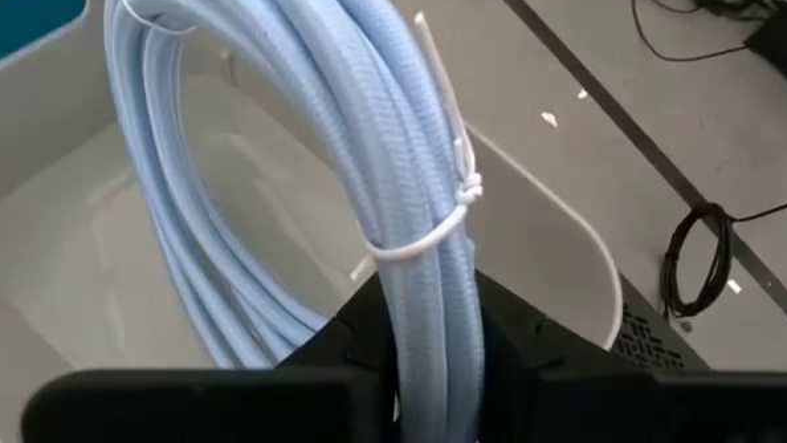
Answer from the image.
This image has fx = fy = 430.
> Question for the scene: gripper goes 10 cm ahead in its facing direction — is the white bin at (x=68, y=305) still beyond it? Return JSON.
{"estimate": false}
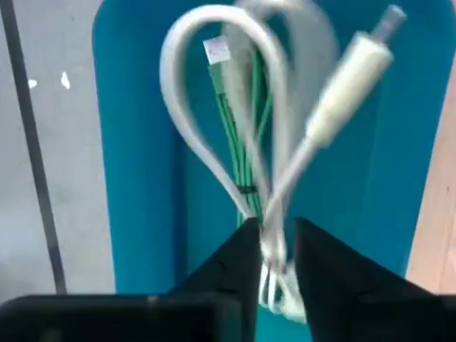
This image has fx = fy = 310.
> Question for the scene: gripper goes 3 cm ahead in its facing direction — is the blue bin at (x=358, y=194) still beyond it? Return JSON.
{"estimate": true}
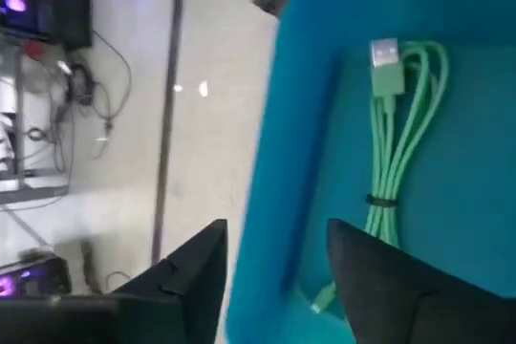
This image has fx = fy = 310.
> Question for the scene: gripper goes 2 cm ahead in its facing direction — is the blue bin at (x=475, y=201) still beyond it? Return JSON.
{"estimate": true}
